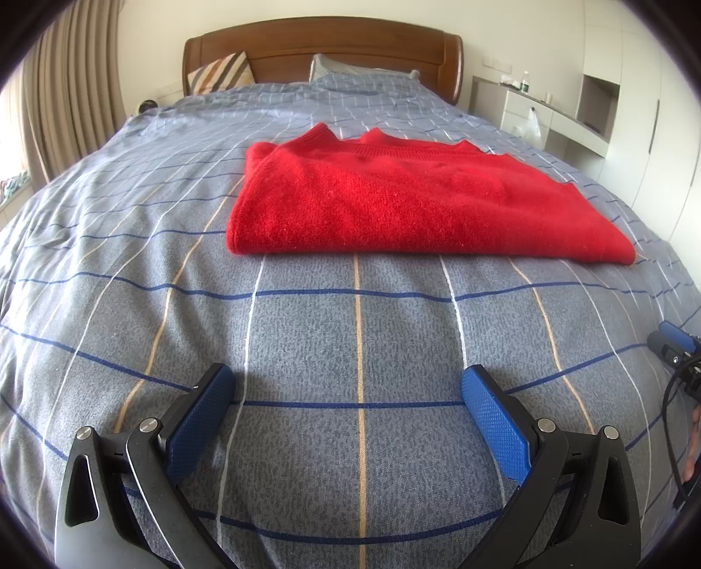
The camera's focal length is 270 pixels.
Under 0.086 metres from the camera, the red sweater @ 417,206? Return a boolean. false
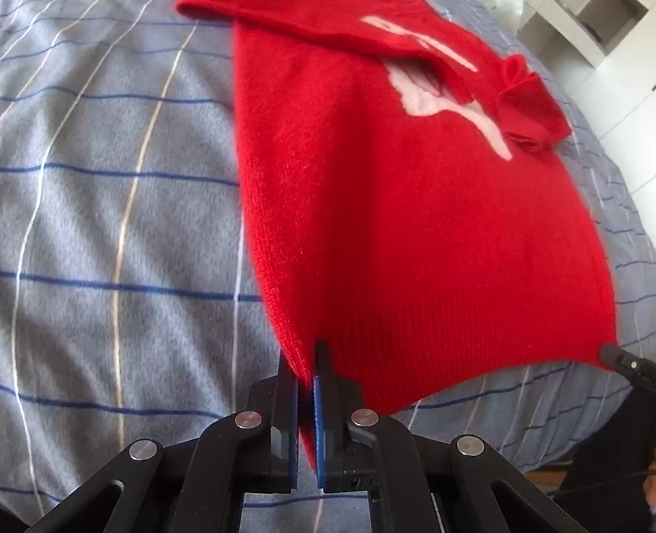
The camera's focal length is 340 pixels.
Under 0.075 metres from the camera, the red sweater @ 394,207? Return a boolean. false
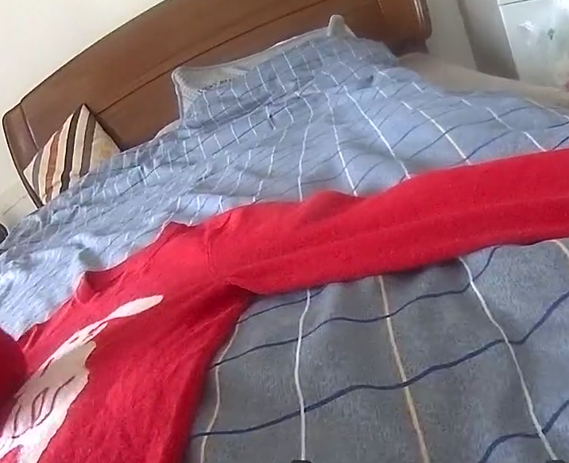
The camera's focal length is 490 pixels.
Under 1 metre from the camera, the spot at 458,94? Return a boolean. true
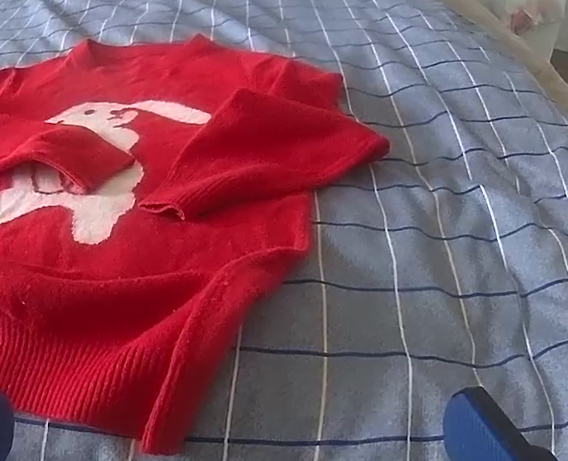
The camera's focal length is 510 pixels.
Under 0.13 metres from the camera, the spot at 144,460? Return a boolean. false
